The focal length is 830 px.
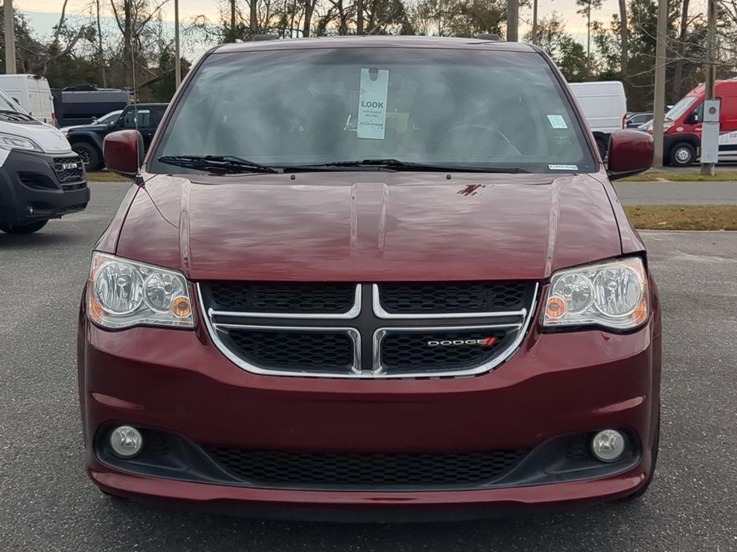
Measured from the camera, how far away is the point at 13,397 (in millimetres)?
4261

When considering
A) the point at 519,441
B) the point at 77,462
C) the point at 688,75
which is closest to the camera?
the point at 519,441

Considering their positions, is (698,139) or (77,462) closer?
(77,462)

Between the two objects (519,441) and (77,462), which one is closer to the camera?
(519,441)

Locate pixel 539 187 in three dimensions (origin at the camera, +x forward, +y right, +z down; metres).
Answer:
(3.06, 0.63, -0.33)

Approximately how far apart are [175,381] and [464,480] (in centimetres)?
89

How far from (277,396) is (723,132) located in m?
25.1

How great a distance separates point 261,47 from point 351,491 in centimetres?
249

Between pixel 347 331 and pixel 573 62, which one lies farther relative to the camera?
pixel 573 62

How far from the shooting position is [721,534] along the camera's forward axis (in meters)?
2.84

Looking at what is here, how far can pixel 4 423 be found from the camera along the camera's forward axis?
3.89 metres

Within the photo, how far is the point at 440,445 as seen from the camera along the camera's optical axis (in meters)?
2.36

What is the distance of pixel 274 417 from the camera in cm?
235

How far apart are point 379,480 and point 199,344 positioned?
0.66 metres

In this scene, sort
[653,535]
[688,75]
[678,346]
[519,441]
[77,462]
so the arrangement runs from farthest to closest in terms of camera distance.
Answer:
[688,75], [678,346], [77,462], [653,535], [519,441]

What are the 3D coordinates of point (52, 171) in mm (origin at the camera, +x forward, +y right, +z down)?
(9007, -3416, -1127)

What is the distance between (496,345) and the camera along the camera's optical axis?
7.95 feet

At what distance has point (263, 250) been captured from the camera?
2.56 meters

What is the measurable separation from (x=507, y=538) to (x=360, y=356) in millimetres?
915

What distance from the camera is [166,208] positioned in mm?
2911

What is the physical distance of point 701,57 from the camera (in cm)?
1084

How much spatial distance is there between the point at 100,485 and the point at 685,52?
36.3 ft

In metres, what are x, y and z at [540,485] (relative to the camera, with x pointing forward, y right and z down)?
(2.41, 0.50, 0.61)
